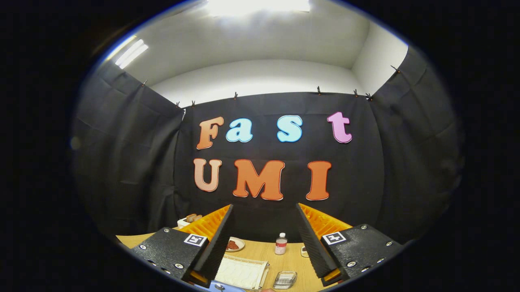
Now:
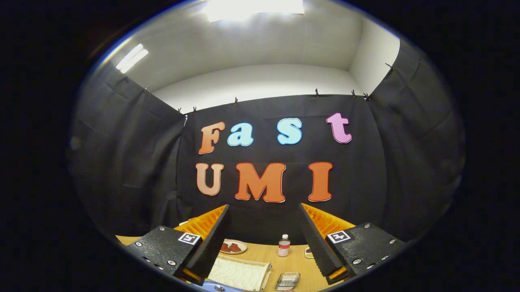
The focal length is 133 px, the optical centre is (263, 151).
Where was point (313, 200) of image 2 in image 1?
[311, 199]
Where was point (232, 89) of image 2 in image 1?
[231, 83]
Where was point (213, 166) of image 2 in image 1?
[211, 162]
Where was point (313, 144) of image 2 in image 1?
[313, 143]
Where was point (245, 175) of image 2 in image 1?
[244, 172]
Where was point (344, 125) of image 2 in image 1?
[345, 124]
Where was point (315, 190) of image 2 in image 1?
[313, 188]
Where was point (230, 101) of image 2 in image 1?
[230, 95]
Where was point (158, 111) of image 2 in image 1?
[156, 105]
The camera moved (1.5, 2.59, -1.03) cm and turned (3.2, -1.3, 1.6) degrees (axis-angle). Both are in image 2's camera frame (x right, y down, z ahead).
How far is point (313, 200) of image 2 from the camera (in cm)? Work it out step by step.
In image 1: (311, 199)
Lens distortion: too large to triangulate
Depth ≈ 72.1 cm
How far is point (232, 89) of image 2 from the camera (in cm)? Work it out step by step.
In image 1: (231, 83)
Lens distortion: too large to triangulate
Depth ≈ 156.9 cm
